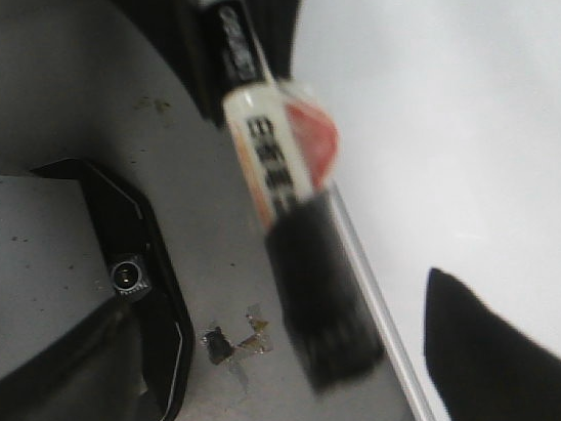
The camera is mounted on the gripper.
Need depth of the cap near [321, 295] from the camera.
[a] 3 cm [b] 2 cm [c] 6 cm [d] 10 cm
[d]
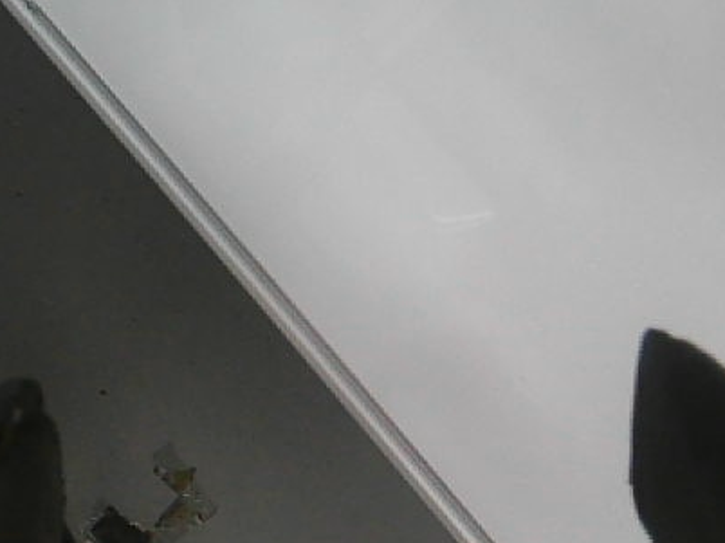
Need depth of the whiteboard near [522, 143] from the camera.
[a] 71 cm [b] 35 cm [c] 17 cm
[b]
